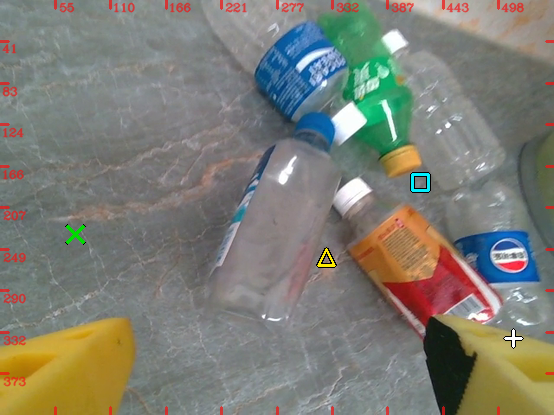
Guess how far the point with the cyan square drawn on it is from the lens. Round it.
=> about 34 cm
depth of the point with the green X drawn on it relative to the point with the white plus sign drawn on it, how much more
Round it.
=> about 13 cm
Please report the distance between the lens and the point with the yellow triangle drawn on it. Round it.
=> about 26 cm
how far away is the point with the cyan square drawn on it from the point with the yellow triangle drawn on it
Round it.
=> about 14 cm
